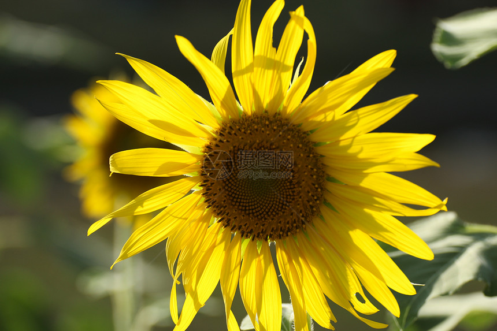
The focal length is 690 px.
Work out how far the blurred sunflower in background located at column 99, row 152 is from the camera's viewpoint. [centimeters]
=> 68.0
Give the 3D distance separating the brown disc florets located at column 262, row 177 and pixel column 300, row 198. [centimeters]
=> 2.9
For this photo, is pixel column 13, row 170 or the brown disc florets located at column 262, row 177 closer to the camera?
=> brown disc florets located at column 262, row 177
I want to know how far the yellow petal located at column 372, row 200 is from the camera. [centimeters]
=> 41.7
